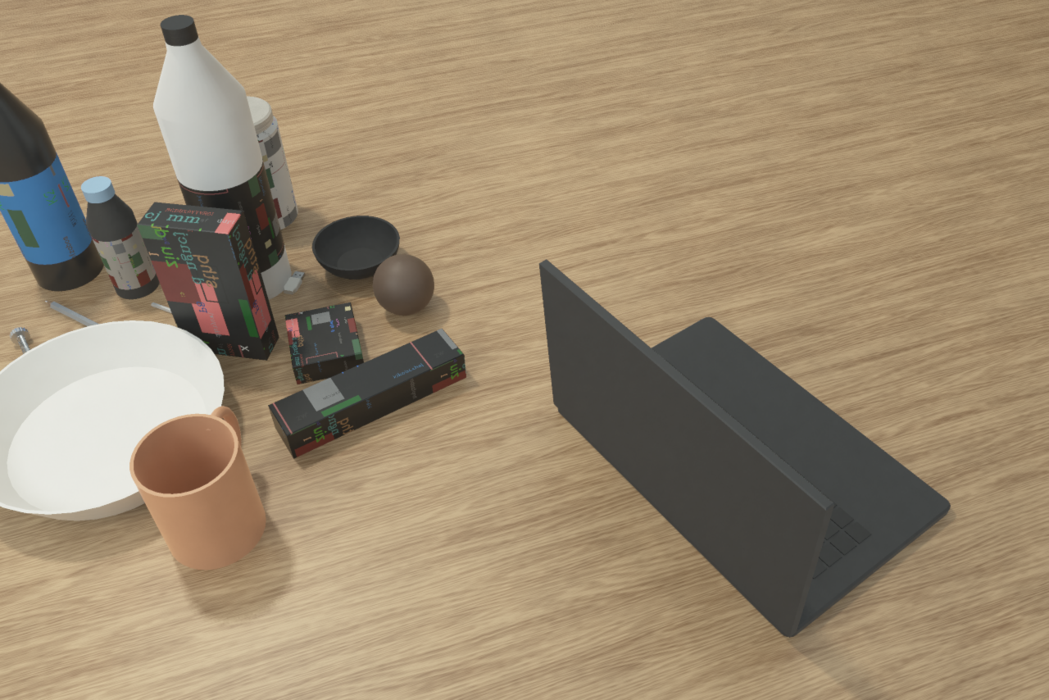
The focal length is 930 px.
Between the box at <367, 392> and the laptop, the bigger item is the laptop.
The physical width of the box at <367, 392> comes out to 56mm.
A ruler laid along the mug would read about 134mm.
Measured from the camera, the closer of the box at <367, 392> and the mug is the mug.
